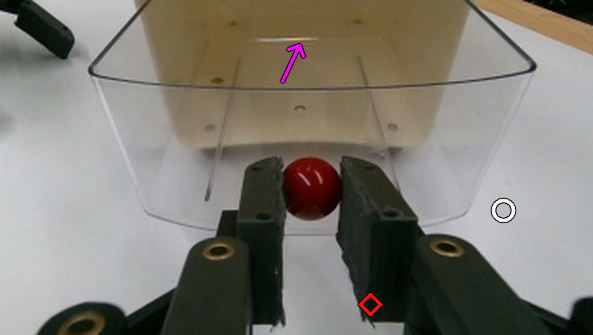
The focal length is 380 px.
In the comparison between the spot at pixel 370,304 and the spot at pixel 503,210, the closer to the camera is the spot at pixel 370,304.
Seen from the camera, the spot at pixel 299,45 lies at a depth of 27.9 centimetres.
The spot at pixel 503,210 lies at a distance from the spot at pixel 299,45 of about 17.6 centimetres.
